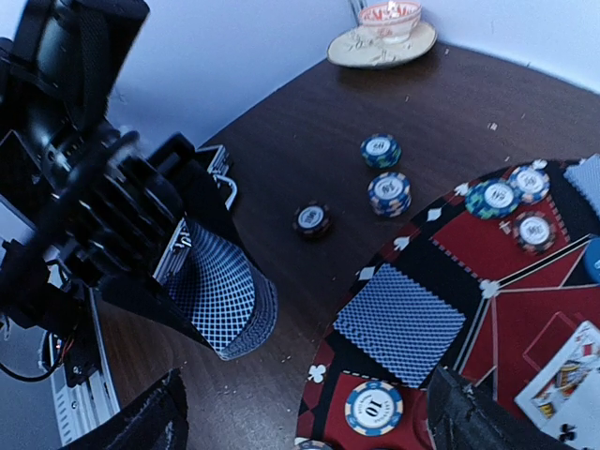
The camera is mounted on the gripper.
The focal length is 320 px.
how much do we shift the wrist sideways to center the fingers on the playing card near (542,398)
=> 6 inches to the right
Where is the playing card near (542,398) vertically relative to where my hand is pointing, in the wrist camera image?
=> 3 inches down
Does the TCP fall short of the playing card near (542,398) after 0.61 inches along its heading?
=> Yes
